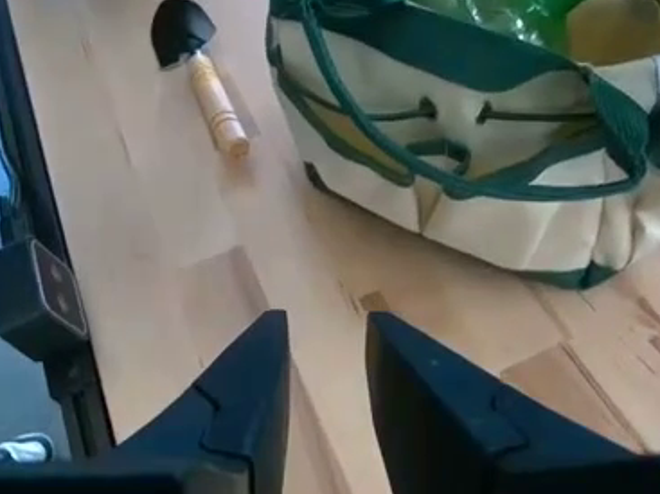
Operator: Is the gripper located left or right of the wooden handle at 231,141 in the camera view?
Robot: right
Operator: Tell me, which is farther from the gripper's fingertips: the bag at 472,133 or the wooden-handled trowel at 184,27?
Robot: the wooden-handled trowel
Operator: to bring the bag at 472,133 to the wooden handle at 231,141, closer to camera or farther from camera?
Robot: farther
